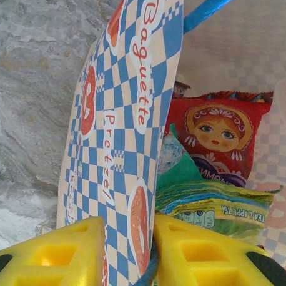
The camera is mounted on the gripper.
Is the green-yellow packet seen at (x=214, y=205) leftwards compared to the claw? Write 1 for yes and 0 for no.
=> 0
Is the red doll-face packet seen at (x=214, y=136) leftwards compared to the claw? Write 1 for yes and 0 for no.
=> 0
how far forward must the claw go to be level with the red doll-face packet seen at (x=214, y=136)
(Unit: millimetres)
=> 152 millimetres
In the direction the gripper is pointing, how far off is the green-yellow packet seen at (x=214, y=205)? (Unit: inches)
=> 2.6 inches
